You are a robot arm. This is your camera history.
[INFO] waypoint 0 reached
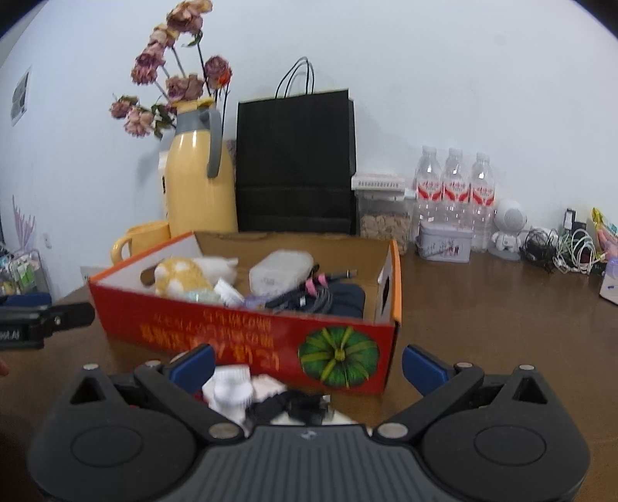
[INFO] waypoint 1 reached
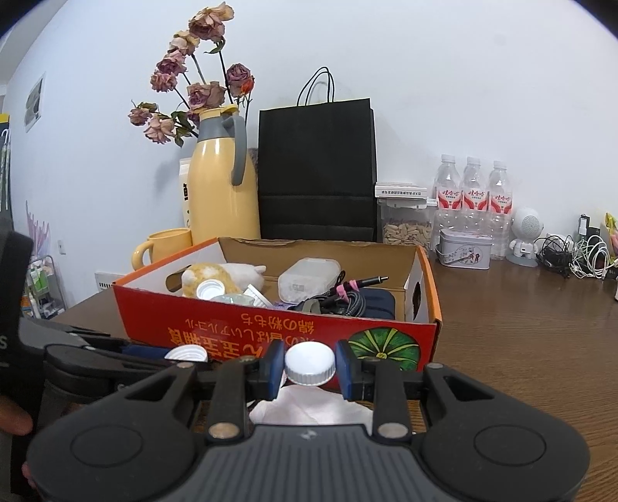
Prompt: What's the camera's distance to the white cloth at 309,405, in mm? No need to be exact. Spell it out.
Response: One hundred ninety millimetres

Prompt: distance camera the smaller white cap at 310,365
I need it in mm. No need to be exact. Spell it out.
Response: One hundred twenty-three millimetres

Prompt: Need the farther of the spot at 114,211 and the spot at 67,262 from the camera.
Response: The spot at 67,262

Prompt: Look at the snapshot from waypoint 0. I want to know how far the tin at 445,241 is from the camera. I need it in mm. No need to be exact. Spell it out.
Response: Five hundred millimetres

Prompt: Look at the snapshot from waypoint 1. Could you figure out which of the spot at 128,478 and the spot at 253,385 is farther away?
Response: The spot at 253,385

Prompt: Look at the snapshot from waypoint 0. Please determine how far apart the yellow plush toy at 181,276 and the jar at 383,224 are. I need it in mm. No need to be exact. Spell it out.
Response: Three hundred seventy-three millimetres

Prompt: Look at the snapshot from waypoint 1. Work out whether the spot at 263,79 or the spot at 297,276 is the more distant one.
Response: The spot at 263,79

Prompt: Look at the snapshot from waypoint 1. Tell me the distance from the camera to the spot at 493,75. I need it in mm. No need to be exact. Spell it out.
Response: Four hundred forty-three millimetres

